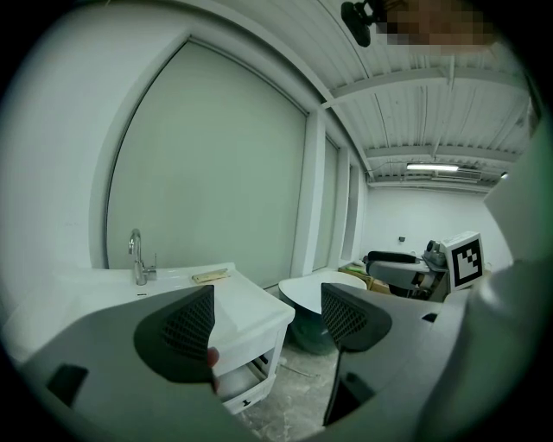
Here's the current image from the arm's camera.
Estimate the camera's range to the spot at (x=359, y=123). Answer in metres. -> 1.559
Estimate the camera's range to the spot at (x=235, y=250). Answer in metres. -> 0.922
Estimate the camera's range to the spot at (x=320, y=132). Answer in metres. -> 1.330
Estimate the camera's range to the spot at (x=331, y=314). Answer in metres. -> 0.072
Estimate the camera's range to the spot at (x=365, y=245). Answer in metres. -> 3.274
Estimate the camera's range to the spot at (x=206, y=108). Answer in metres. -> 0.650
